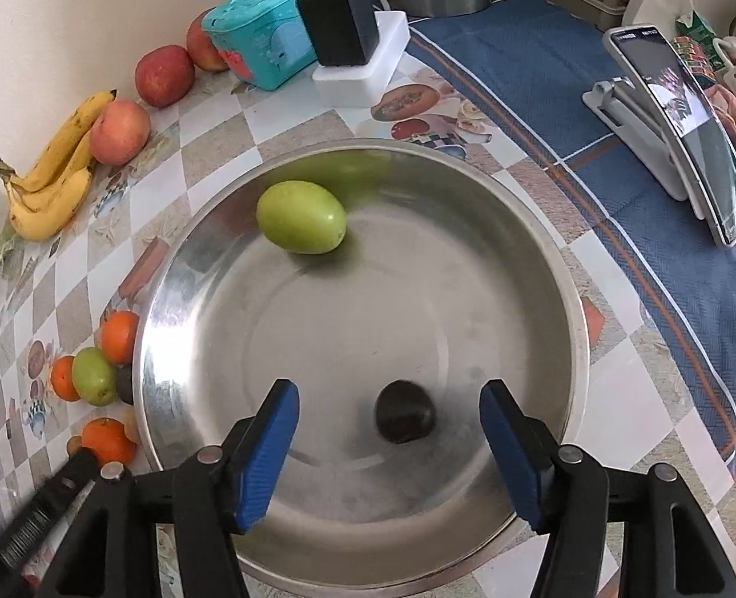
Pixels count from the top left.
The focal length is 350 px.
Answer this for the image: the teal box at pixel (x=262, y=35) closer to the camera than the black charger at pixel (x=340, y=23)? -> no
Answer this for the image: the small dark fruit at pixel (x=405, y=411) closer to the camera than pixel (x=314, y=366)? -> yes
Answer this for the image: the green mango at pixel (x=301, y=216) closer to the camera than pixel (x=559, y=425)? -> no
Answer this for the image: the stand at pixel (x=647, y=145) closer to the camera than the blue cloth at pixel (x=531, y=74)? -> yes
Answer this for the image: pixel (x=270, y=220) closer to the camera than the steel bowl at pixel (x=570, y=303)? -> no
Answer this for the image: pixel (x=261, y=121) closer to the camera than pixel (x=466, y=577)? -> no
